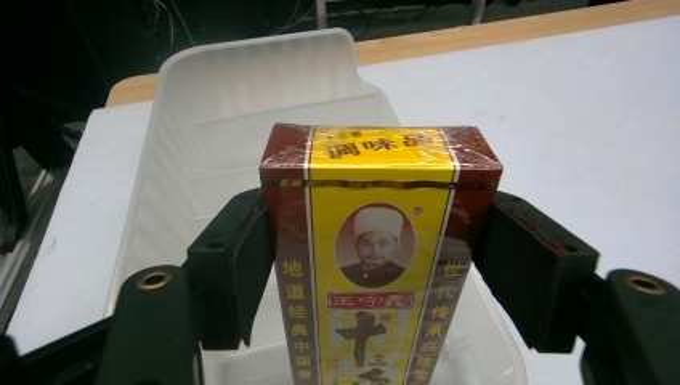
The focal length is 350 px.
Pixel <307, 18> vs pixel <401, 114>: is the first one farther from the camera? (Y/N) Y.
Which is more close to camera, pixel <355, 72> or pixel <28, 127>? It's pixel <355, 72>.
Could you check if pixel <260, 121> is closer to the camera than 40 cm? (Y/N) Y.
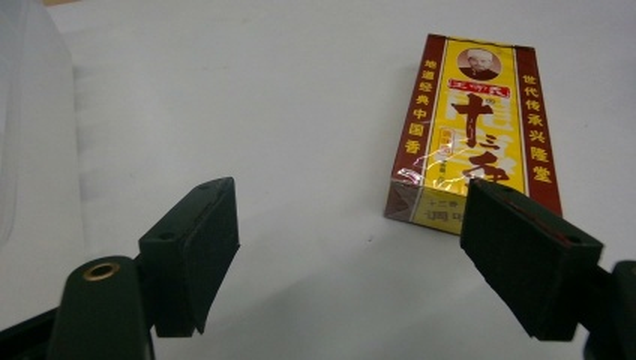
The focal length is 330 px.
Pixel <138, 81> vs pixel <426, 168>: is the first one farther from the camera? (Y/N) Y.
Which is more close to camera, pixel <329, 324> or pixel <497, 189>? It's pixel <497, 189>.
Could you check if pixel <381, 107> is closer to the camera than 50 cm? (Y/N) Y.
